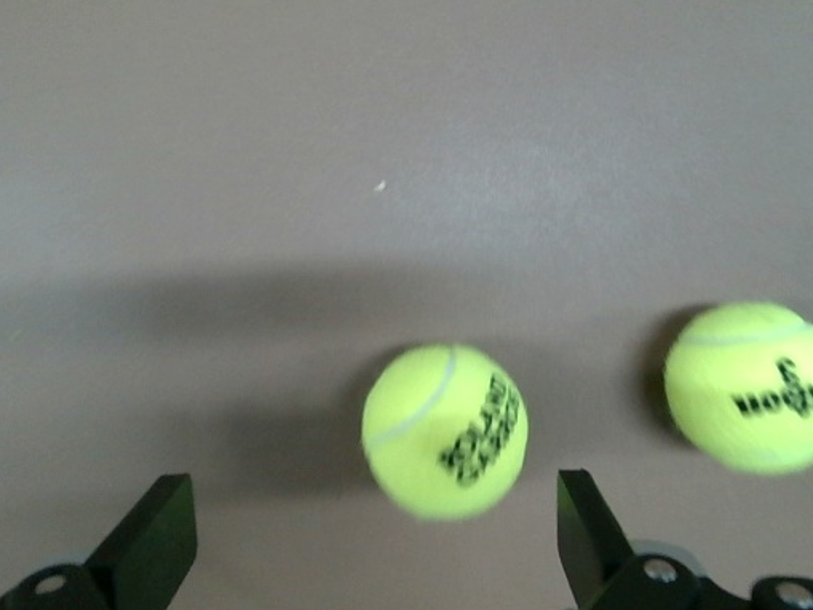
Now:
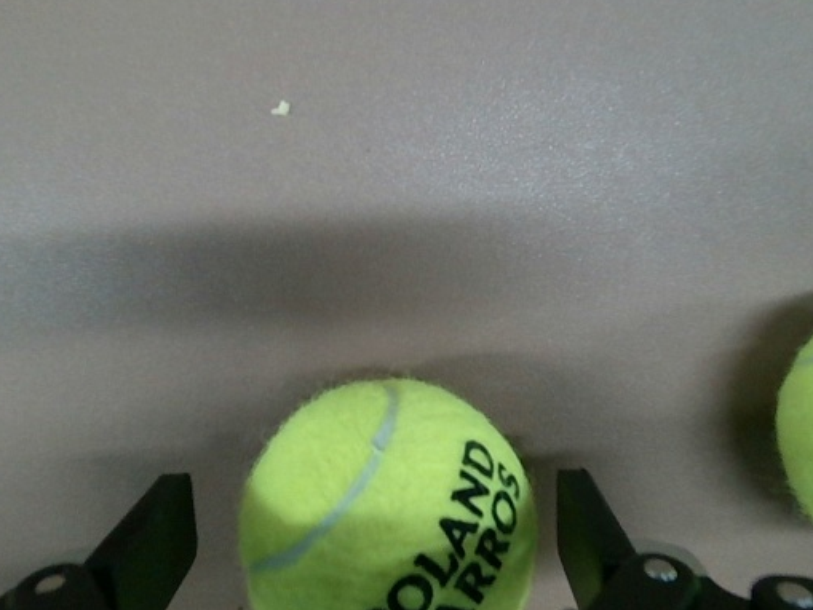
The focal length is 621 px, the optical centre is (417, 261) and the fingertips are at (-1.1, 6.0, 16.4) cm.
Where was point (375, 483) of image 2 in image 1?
[445, 393]
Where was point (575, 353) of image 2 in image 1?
[551, 338]
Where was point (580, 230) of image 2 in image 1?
[556, 265]
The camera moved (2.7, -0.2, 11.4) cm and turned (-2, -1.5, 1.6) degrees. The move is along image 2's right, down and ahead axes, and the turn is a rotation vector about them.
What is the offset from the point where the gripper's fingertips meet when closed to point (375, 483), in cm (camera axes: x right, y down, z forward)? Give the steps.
Match in image 1: (445, 393)
Lens distortion: small
With the camera's turn undone = (445, 393) rotated by (2, 1.5, -1.6) degrees = (464, 370)
Parallax in y = 370 − 483 = -113 px
Pixels from centre = 370 − 261 = 109 px
Depth = (focal length × move down − pixels from centre × move ahead) / parallax = (621 × (-0.2) − 109 × 11.4) / (-113) = (-124.2 − 1242.6) / (-113) = -1366.8 / (-113) = 12.1 cm
Right of the camera = (x − centre x) × depth / focal length = (375 − 417) × 12.1 / 621 = -0.8 cm
Down from the camera = (y − centre y) × depth / focal length = (483 − 261) × 12.1 / 621 = 4.3 cm
From the fingertips = (right, down, depth) − fingertips = (-0.8, 4.3, 12.1) − (-1.1, 6.0, 16.4) = (0.3, -1.7, -4.3) cm
Between the fingers? no
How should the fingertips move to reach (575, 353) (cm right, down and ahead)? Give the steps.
Match in image 1: (551, 338)
Lens distortion: small
With the camera's turn undone = (551, 338) rotated by (2, 1.5, -1.6) degrees = (569, 312)
Parallax in y = 312 − 353 = -41 px
Pixels from centre = 312 − 261 = 51 px
Depth = (focal length × move down − pixels from centre × move ahead) / parallax = (621 × (-0.2) − 51 × 11.4) / (-41) = (-124.2 − 581.4) / (-41) = -705.6 / (-41) = 17.2 cm
Right of the camera = (x − centre x) × depth / focal length = (575 − 417) × 17.2 / 621 = 4.4 cm
Down from the camera = (y − centre y) × depth / focal length = (353 − 261) × 17.2 / 621 = 2.5 cm
From the fingertips = (right, down, depth) − fingertips = (4.4, 2.5, 17.2) − (-1.1, 6.0, 16.4) = (5.5, -3.5, 0.8) cm
Between the fingers? no
